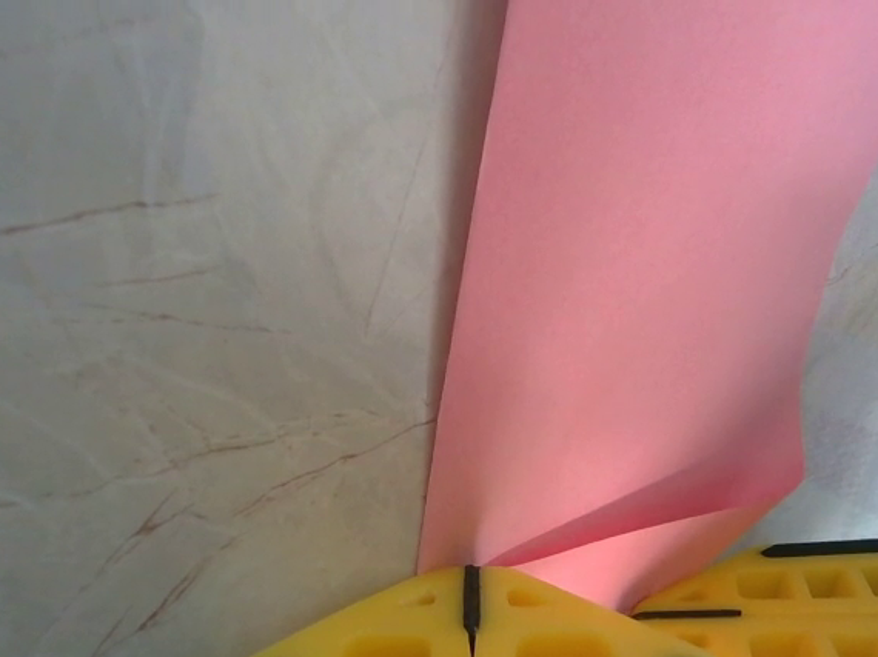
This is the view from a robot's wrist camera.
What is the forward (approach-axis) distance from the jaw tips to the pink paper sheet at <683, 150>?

2.5 cm

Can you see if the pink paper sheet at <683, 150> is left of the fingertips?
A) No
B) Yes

A)

